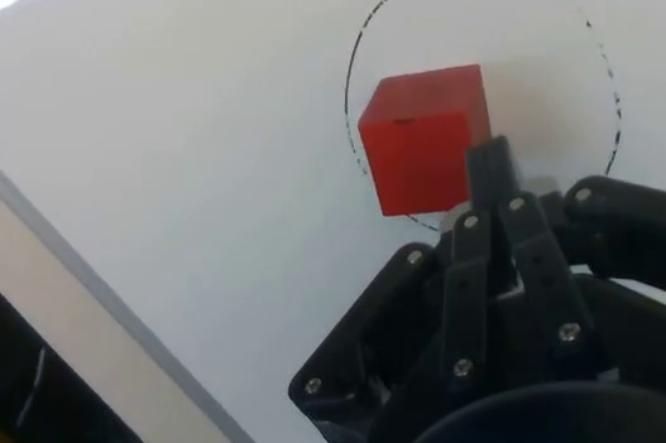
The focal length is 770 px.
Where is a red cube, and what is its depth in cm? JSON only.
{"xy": [422, 119], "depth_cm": 32.2}
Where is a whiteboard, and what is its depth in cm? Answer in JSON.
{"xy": [183, 102], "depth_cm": 40.6}
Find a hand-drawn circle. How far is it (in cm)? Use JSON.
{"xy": [427, 17], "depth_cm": 35.1}
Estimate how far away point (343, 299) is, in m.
0.473
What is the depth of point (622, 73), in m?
0.350
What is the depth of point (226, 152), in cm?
42.1
